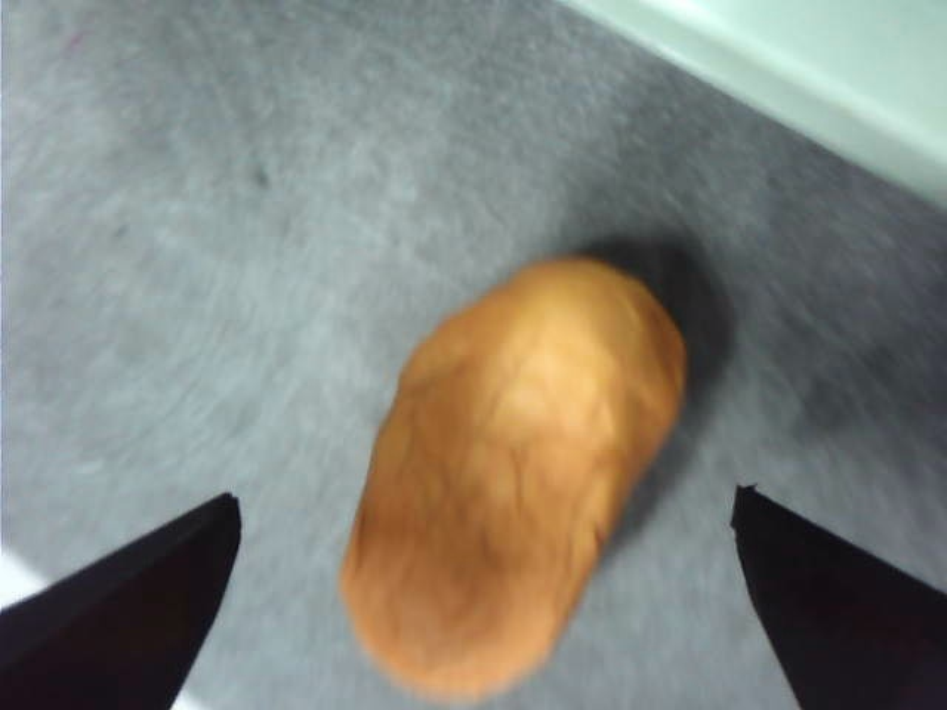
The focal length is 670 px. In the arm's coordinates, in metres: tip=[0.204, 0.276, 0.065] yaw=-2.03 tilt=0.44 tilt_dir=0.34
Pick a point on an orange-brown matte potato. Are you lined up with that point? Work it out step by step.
Orange-brown matte potato: pixel (537, 403)
Going straight down, the gripper lands at: (490, 513)
Error right in the picture ≈ 0.010 m
Error up in the picture ≈ 0.022 m
Picture right, in the arm's axes = (cos(yaw), sin(yaw)) = (cos(-2.03), sin(-2.03)) = (-0.443, -0.896)
Picture up, in the arm's axes = (-sin(yaw), cos(yaw)) = (0.896, -0.443)
Move = error right * picture right + error up * picture up = 0.010 * (-0.443, -0.896) + 0.022 * (0.896, -0.443) = (0.015, -0.019) m
Target = tip + move = (0.204, 0.276) + (0.015, -0.019) = (0.219, 0.257) m
Length of the move = sqrt(0.015^2 + (-0.019)^2) = 0.024 m
Lined up (within 0.02 m)? 0.024 >= 0.02, so no
